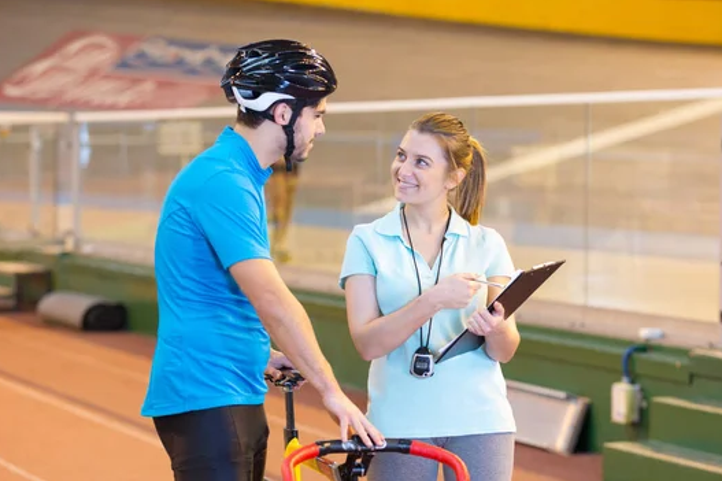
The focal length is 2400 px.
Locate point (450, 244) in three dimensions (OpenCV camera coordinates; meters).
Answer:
(0.24, 0.01, 6.46)

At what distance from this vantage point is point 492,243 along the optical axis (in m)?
6.49

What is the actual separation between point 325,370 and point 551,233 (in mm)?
9973

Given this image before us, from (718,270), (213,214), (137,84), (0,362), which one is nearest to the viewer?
(213,214)

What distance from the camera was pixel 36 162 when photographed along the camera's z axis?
2666 centimetres

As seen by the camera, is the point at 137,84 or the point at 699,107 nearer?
the point at 699,107

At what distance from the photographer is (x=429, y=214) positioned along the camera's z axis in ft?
21.2

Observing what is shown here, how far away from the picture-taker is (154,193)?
23152 mm

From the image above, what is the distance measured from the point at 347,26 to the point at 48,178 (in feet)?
90.1

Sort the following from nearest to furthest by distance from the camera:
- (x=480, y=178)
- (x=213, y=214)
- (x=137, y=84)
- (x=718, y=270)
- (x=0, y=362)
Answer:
(x=213, y=214), (x=480, y=178), (x=718, y=270), (x=0, y=362), (x=137, y=84)

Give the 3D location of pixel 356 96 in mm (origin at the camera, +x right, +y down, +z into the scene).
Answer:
(-88, -3075, 51270)

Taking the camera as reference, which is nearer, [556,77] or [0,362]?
[0,362]

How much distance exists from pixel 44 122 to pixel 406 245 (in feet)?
66.4

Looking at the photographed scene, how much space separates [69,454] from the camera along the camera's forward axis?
13.3m

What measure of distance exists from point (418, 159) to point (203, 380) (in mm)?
1278

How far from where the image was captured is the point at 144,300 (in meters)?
22.5

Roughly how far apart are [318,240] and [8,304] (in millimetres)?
7385

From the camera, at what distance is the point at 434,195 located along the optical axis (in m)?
6.41

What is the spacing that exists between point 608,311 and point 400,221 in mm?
7483

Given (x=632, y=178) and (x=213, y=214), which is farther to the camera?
(x=632, y=178)

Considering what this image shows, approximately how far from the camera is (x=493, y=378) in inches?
252

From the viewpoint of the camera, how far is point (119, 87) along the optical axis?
1697 inches

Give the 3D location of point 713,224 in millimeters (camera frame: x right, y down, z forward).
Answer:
(1900, -89, 12931)
